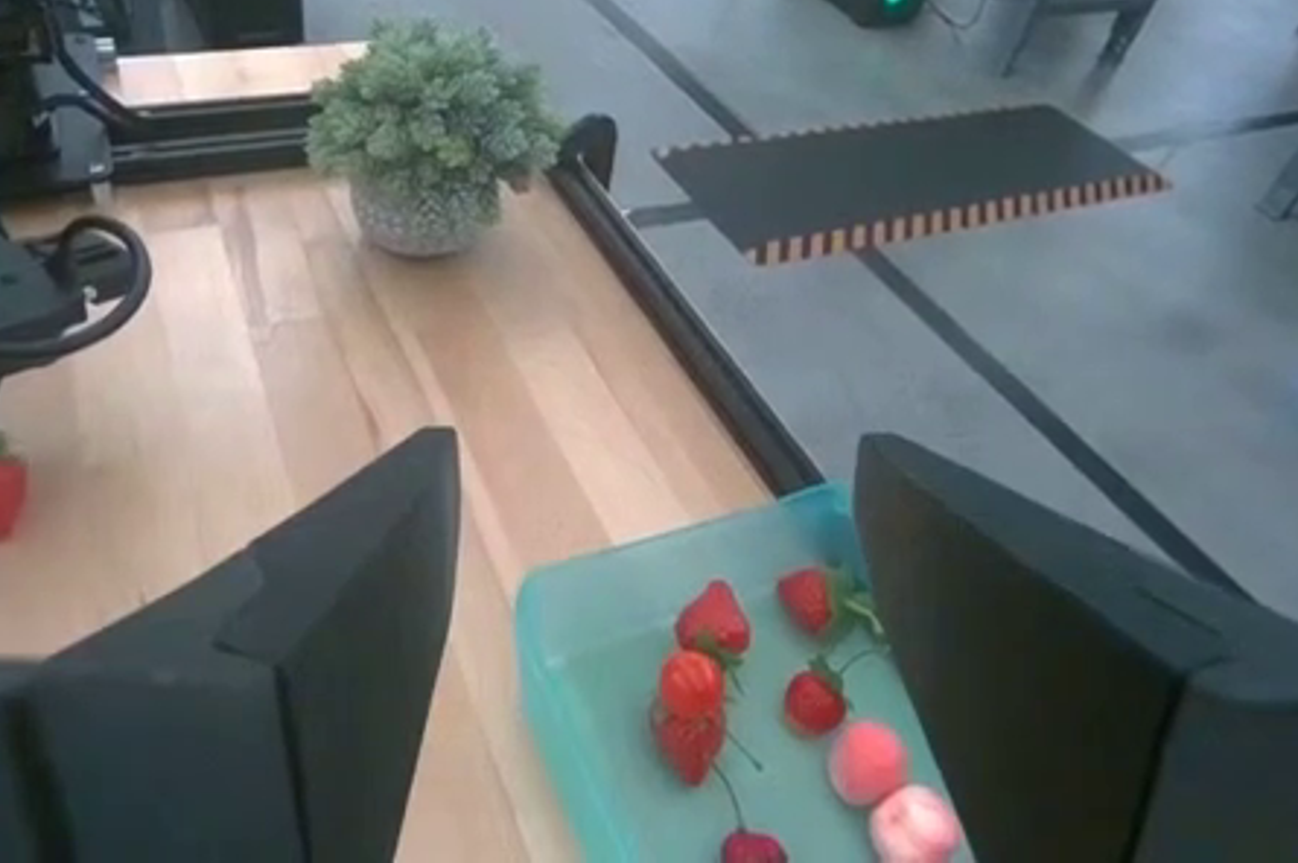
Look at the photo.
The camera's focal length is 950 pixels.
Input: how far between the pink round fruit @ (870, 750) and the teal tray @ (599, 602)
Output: Best guess: 5 in.
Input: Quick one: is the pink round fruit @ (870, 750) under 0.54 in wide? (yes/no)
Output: no
